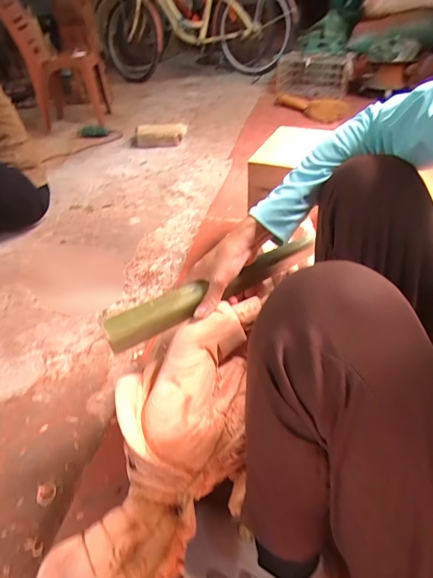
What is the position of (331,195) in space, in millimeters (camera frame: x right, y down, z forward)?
(134, -109, 385)

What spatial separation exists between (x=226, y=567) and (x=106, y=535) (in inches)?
6.74

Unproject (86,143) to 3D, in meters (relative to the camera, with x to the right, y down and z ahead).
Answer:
(-0.838, -0.934, 2.125)

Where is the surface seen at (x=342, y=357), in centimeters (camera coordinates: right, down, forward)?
(7.8, 4.3, 20.4)

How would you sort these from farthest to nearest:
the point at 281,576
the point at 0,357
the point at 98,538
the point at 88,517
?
the point at 0,357 > the point at 88,517 > the point at 281,576 > the point at 98,538

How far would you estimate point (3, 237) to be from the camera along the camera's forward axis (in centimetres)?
113.1

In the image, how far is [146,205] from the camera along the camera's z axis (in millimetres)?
1274

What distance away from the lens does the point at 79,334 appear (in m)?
0.80

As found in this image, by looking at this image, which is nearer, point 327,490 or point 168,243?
point 327,490

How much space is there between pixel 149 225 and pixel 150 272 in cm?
24.8

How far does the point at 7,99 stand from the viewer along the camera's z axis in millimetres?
1000

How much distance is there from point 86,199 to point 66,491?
1101mm

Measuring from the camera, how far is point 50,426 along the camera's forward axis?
62.3 centimetres

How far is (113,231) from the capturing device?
1112 mm

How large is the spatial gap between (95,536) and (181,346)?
0.22 metres

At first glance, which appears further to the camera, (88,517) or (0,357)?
(0,357)

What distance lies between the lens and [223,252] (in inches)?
16.21

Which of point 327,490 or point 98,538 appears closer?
point 327,490

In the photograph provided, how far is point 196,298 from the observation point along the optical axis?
1.388ft

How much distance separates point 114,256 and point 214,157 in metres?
0.97

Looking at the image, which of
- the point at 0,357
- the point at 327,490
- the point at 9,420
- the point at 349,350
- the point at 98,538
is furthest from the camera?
the point at 0,357

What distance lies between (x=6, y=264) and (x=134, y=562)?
0.95 metres

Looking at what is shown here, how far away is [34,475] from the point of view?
0.57m
